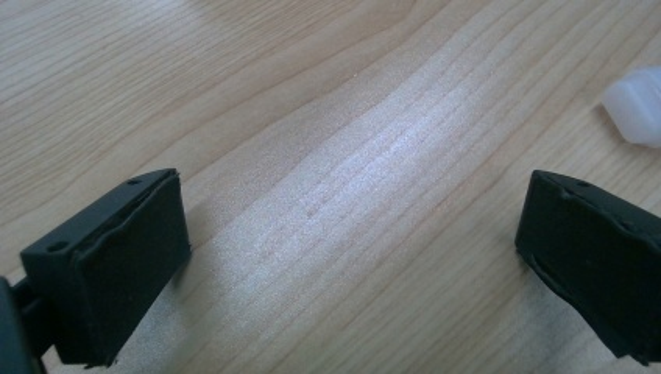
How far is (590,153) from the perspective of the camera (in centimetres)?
10.8

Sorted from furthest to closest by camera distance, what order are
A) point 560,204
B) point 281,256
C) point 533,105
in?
point 533,105, point 281,256, point 560,204

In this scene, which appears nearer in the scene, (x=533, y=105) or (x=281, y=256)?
(x=281, y=256)

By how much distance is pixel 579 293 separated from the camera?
0.069 meters

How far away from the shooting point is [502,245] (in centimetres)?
9.6

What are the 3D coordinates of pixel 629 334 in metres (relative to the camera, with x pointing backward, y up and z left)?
(-0.059, -0.026, -0.052)

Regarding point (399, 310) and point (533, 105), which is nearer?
point (399, 310)

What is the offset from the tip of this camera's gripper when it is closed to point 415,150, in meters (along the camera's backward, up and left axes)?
(0.004, 0.014, -0.017)

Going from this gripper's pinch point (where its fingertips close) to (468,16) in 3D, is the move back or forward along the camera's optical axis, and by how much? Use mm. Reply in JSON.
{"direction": "forward", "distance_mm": 20}

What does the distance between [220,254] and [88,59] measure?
0.089 m

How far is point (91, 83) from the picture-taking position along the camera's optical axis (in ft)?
0.379

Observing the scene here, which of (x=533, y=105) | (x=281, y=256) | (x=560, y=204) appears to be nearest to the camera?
(x=560, y=204)

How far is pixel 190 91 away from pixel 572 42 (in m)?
0.141

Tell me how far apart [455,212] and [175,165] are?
8.6 centimetres

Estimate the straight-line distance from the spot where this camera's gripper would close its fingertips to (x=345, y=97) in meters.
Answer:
0.033

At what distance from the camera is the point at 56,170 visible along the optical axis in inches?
4.05

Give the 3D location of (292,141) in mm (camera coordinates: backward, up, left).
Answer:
(-108, 15, 12)

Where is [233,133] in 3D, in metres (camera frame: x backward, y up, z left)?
(-0.109, 0.017, 0.031)

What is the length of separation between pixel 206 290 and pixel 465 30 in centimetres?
12.7

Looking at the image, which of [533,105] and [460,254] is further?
[533,105]

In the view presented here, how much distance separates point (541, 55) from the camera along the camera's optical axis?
0.124 metres

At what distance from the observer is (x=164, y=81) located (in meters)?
0.116

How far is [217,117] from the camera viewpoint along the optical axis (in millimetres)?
111

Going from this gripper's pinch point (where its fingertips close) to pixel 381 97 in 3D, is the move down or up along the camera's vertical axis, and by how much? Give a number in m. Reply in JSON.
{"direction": "up", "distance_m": 0.033}

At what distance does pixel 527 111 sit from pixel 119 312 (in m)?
0.128

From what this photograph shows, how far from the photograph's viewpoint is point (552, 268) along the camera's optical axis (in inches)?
2.99
